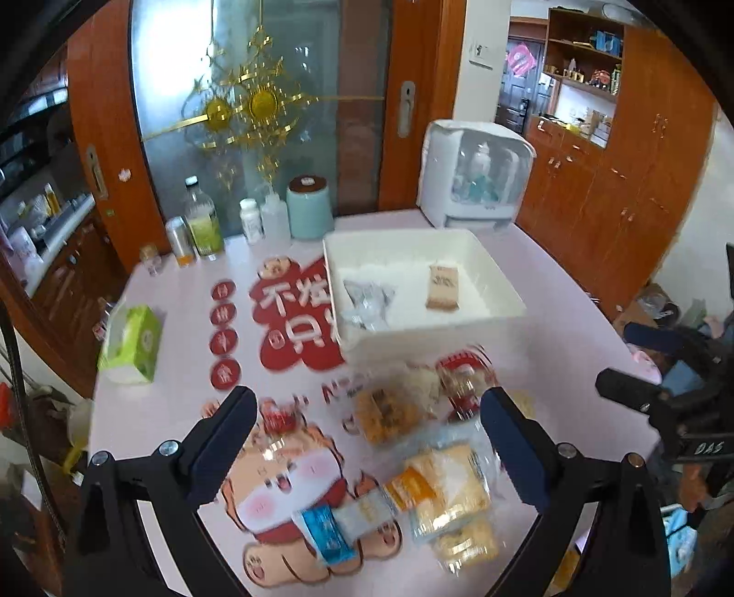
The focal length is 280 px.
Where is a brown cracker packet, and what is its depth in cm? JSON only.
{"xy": [442, 288], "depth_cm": 53.5}
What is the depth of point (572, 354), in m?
0.455
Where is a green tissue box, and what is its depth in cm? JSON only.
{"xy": [133, 340], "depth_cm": 34.8}
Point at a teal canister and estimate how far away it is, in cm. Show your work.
Position in the image: (309, 207)
Opposite edges: (287, 210), (331, 205)
Size in pixels = sqrt((331 - 287)^2 + (210 - 205)^2) = 44 px
Real size ≈ 9.9 cm
Depth = focal length * real size / size in pixels = 280 * 9.9 / 44 = 63.0 cm
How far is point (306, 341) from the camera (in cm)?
45.6
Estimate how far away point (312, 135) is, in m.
0.576
